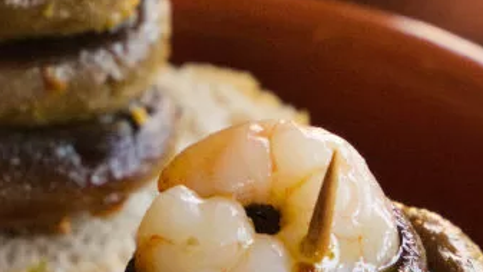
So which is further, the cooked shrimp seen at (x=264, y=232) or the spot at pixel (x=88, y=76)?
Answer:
the spot at pixel (x=88, y=76)
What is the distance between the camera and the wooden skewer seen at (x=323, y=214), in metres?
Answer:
0.191 metres
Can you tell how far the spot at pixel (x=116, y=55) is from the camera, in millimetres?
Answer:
262 millimetres
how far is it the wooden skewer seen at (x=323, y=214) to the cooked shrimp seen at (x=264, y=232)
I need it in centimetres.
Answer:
1.2 centimetres
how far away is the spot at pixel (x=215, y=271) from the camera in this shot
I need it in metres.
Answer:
0.196 metres
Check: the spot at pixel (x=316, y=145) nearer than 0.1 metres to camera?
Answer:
no
